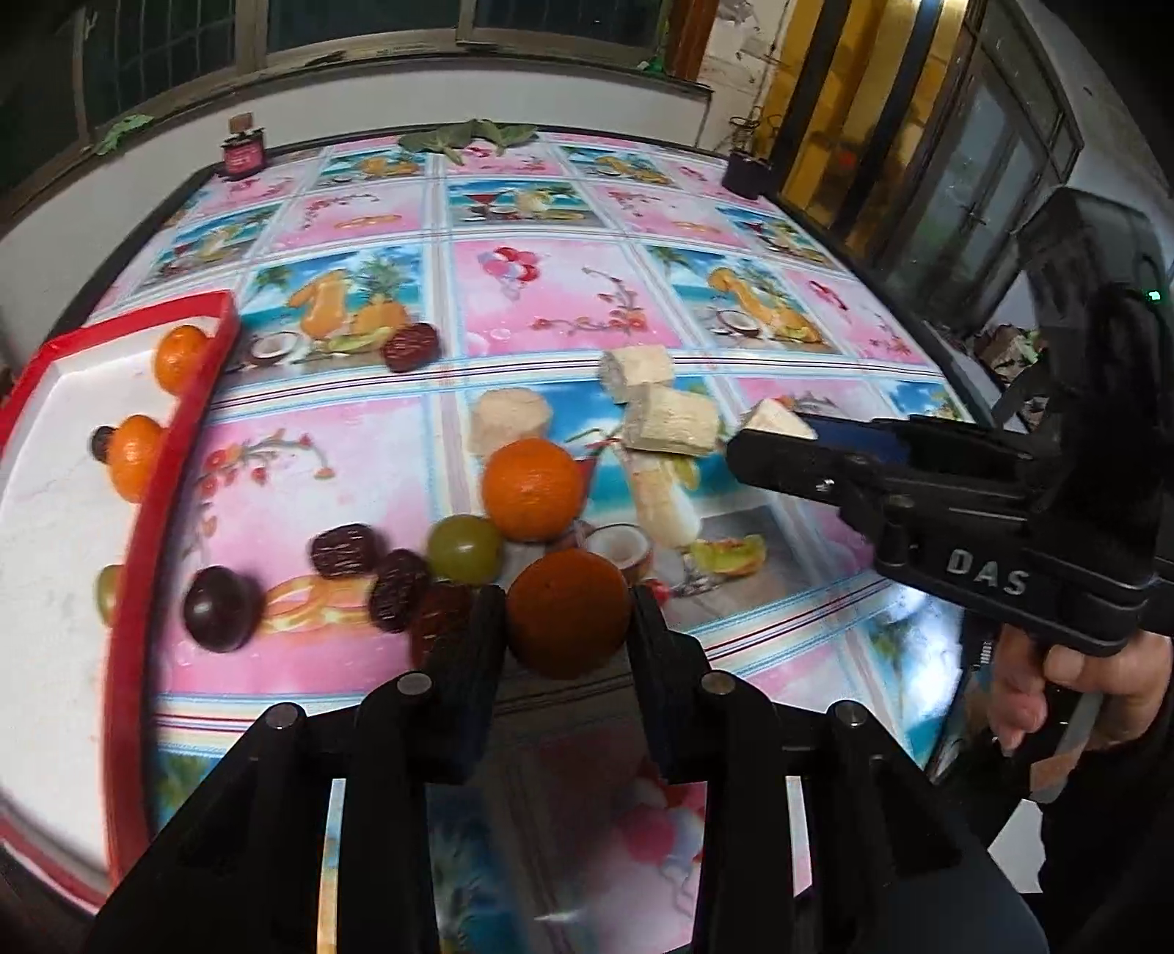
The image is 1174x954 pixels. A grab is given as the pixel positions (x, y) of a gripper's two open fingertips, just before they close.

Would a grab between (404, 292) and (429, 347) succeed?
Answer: No

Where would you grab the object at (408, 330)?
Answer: [[366, 343], [462, 363]]

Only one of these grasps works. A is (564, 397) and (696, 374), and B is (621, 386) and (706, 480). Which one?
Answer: A

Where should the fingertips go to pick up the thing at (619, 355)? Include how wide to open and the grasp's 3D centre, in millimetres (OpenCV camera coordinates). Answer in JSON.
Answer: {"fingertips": [[575, 367], [726, 464]], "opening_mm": 84, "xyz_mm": [38, -31, 201]}

